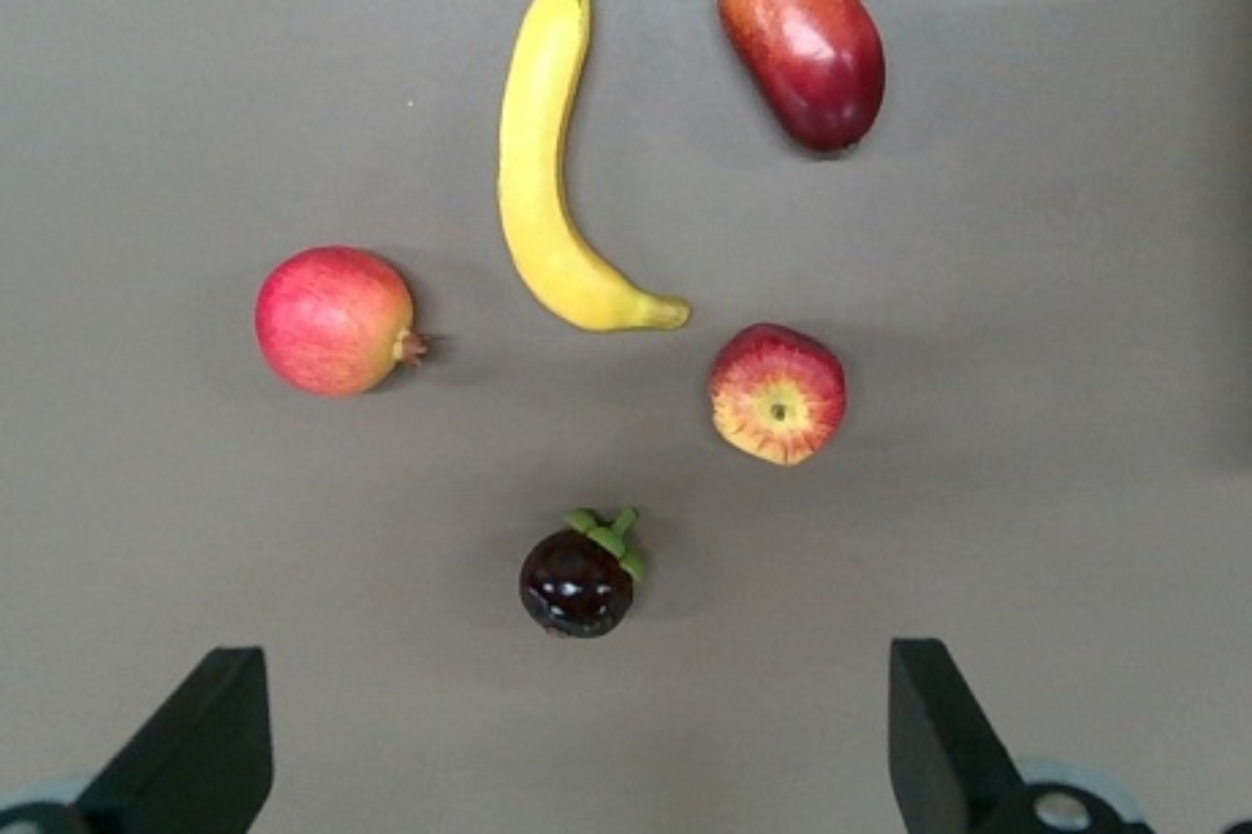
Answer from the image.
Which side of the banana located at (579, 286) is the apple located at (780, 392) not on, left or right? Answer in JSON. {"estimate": "left"}
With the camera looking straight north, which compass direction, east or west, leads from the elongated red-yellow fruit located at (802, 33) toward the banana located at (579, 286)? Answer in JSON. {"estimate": "west"}
